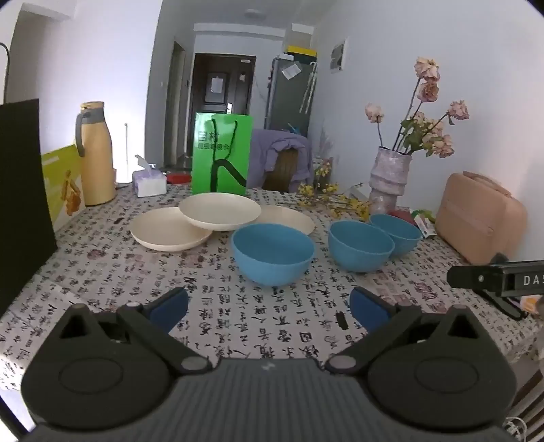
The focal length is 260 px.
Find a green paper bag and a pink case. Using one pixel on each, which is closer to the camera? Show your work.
Green paper bag: at (223, 154), depth ~ 75.1 cm
Pink case: at (479, 217), depth ~ 56.7 cm
Comparison: 56.7 < 75.1
Closer: pink case
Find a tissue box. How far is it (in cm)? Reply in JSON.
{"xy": [150, 180], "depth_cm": 75.4}
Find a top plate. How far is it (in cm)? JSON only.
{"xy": [219, 209], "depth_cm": 66.8}
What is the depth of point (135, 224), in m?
0.54
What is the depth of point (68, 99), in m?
2.19
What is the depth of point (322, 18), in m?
2.63
